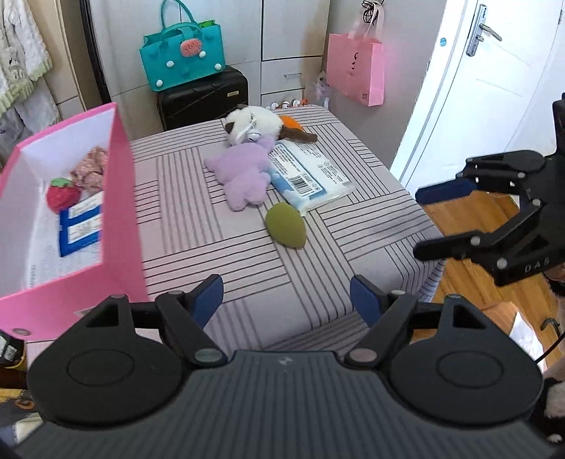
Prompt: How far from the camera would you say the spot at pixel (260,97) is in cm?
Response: 124.9 centimeters

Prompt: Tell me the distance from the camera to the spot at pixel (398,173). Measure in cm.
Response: 106.5 centimeters

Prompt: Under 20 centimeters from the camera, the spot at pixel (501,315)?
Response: Nope

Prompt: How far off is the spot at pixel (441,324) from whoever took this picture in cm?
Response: 7.0 centimeters

